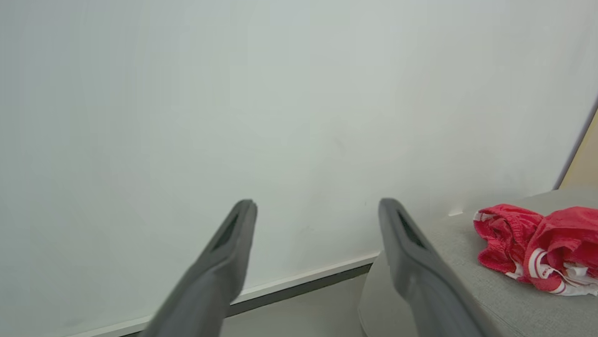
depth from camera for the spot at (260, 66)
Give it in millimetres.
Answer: 546 mm
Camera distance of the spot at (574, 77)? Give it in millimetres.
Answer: 1091 mm
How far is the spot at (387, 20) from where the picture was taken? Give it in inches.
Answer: 24.8 in
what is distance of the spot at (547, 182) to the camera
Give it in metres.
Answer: 1.278 m
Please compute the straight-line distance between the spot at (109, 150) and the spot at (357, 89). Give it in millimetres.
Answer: 482 mm
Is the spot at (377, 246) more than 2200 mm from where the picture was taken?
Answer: No
